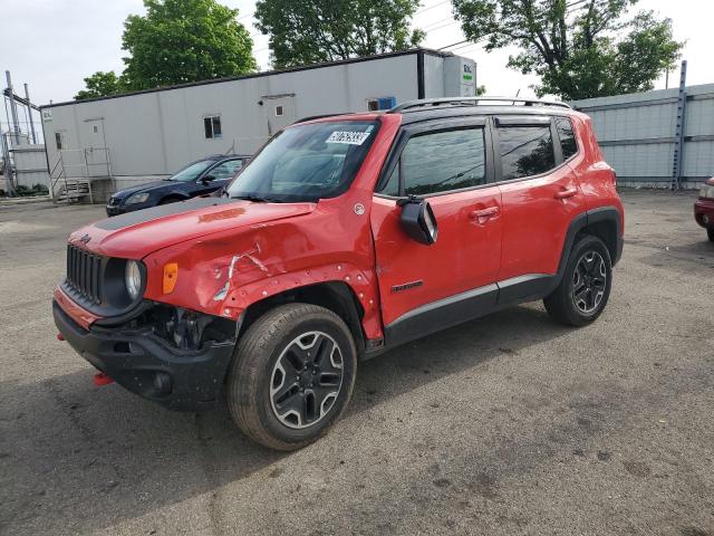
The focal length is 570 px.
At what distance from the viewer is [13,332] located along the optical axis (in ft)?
17.8

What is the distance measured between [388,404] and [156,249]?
1765 mm

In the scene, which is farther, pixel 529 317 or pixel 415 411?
pixel 529 317

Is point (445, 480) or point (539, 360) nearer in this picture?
point (445, 480)

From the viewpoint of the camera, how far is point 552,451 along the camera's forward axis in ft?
9.89

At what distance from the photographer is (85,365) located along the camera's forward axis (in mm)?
4461

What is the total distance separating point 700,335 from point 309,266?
3488mm

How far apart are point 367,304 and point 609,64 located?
25.7 meters

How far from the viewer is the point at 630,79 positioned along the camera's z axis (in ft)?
82.5

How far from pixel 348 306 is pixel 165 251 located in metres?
1.08

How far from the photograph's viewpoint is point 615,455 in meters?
2.96

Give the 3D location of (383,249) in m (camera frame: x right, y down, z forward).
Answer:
(0.15, -0.11, 3.37)

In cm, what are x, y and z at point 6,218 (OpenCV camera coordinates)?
(-1084, -153, 1764)

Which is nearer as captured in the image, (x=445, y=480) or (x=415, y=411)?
(x=445, y=480)

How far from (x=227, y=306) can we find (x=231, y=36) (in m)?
40.0

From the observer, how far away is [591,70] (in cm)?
2466

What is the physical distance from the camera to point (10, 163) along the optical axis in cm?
3078

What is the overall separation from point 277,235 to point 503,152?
2.05 metres

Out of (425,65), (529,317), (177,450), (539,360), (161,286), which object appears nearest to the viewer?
(161,286)

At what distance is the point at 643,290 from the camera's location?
6066 mm

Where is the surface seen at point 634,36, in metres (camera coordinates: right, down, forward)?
(12.05, -10.06, 24.81)

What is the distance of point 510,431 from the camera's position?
3.25m

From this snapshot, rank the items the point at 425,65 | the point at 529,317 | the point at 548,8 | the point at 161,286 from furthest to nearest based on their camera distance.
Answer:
the point at 548,8 > the point at 425,65 > the point at 529,317 > the point at 161,286
